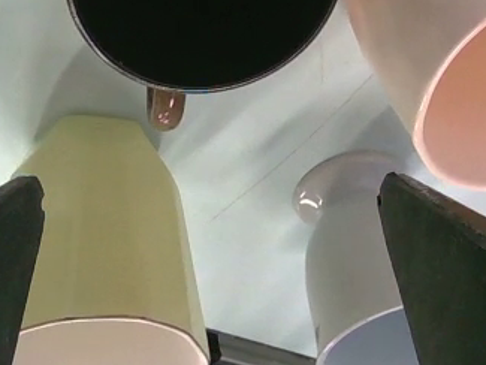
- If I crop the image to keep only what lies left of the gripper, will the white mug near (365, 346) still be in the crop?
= no
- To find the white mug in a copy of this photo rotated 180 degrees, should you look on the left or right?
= left
